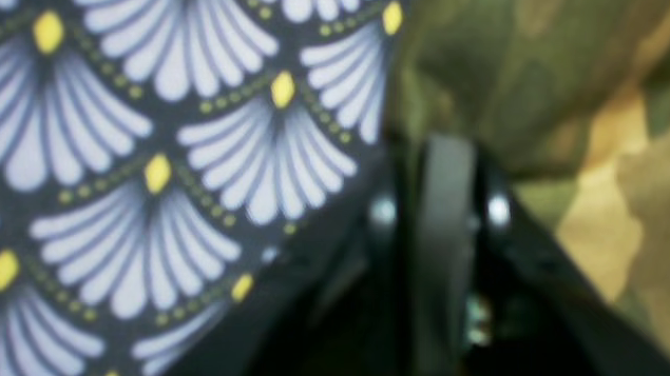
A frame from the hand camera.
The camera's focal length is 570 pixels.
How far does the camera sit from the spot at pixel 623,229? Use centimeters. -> Roughly 11.3 centimeters
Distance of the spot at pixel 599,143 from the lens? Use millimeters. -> Roughly 118 millimeters
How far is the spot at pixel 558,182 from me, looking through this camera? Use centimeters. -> Roughly 11.7 centimeters
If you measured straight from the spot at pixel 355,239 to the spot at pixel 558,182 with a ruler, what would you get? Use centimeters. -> Roughly 5.2 centimeters
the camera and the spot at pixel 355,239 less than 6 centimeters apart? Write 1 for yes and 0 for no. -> 0
